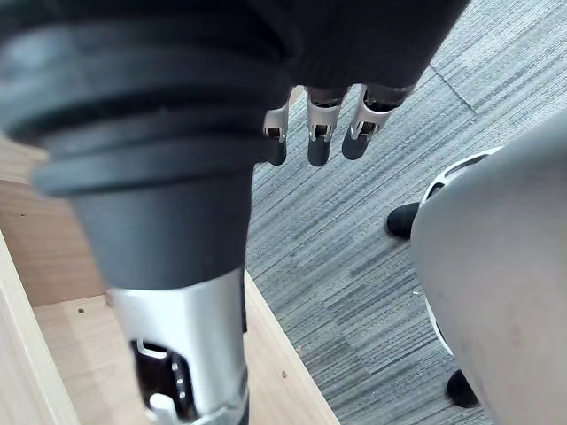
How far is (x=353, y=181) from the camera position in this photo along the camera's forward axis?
0.595 metres

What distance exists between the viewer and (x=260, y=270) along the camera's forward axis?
2.182 feet

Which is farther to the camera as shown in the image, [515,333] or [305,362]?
[305,362]

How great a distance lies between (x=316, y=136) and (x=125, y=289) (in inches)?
5.75

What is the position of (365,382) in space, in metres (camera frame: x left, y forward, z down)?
(-0.189, 0.563, 0.338)

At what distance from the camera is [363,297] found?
0.575 metres

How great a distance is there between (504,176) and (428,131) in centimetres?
47.6

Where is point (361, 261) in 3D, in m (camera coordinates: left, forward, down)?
(-0.185, 0.581, 0.085)

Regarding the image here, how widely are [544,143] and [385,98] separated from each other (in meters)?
0.084

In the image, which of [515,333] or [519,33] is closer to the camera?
[515,333]

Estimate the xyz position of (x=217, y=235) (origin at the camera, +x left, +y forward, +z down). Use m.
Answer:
(0.012, 0.056, 0.003)

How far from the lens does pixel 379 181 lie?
57.5 centimetres

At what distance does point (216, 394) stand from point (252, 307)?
57.4 centimetres

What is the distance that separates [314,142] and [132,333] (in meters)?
0.153

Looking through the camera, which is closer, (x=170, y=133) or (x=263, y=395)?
(x=170, y=133)

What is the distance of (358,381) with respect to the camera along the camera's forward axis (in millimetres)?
568

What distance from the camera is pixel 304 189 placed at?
636 mm

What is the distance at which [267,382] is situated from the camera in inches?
22.70

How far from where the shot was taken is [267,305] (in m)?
0.649

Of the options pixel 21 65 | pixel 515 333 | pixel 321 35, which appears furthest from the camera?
pixel 515 333

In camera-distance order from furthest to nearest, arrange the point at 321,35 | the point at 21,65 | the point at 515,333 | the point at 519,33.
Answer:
the point at 519,33
the point at 515,333
the point at 321,35
the point at 21,65

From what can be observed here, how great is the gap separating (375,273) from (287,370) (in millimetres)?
278

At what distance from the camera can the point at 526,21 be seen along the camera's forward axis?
49.2cm
